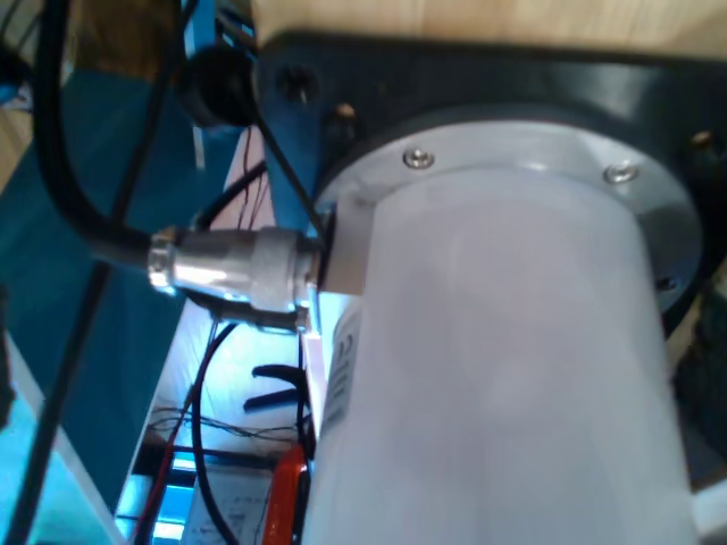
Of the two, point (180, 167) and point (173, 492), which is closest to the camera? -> point (180, 167)
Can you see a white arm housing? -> yes
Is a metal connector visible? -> yes
